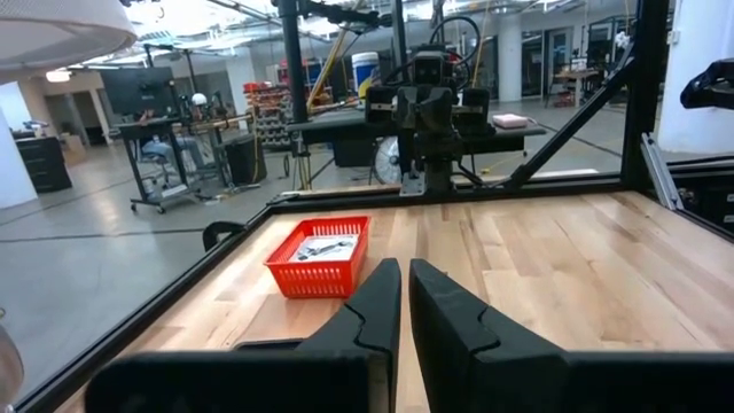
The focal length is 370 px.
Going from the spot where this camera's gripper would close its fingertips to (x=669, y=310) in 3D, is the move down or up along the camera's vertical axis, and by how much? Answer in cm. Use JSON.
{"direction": "down", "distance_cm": 7.0}

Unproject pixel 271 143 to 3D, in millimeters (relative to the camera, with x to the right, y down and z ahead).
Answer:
(-957, -639, 3592)

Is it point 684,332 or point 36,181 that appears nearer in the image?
point 684,332

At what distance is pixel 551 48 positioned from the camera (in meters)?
3.346

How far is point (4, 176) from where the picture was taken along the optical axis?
3568mm

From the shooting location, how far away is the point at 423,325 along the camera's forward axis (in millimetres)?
82

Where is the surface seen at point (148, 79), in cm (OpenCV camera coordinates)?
(-192.3, -113.0, 319.1)

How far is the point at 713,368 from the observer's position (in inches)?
1.38

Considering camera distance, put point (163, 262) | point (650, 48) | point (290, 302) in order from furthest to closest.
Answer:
1. point (163, 262)
2. point (650, 48)
3. point (290, 302)

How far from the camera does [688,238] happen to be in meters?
0.429

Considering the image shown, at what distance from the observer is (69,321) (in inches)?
70.91

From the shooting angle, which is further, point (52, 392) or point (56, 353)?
point (56, 353)

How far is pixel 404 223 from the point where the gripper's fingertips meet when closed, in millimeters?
466

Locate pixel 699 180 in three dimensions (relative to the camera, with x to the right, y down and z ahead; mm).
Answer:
(540, -48, 603)

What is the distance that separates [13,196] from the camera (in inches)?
142.90

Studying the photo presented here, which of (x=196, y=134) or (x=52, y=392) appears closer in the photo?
(x=52, y=392)

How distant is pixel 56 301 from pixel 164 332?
7.173ft

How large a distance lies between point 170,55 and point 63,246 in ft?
6.835

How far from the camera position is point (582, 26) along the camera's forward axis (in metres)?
3.327

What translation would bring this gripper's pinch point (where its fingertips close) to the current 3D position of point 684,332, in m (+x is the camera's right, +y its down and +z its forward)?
(0.247, 0.081, 0.191)

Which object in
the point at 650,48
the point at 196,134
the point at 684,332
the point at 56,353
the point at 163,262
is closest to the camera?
the point at 684,332

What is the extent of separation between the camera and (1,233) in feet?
9.932

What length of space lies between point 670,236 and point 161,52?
4.315 metres

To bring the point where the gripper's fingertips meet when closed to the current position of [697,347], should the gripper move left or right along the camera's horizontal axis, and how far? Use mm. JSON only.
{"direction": "right", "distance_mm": 246}

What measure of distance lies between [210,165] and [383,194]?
11.081ft

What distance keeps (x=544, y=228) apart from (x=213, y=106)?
375.7cm

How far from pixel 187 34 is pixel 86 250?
2.289 meters
